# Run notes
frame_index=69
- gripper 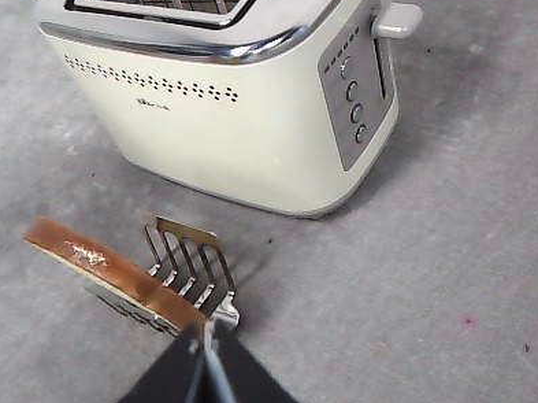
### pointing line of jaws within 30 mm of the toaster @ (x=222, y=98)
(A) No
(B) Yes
(B)

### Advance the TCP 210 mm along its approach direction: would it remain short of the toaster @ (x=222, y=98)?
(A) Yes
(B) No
(A)

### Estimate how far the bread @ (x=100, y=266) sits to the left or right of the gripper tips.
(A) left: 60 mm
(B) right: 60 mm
(A)

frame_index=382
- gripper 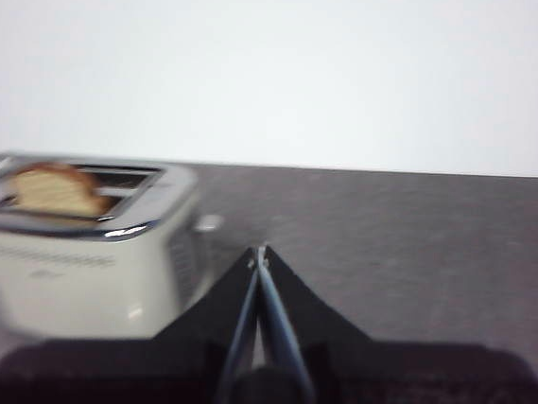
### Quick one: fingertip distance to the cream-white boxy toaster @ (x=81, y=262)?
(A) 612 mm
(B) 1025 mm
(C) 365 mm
(C)

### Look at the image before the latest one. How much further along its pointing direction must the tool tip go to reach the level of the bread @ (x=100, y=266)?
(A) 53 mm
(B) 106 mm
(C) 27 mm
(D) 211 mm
(D)

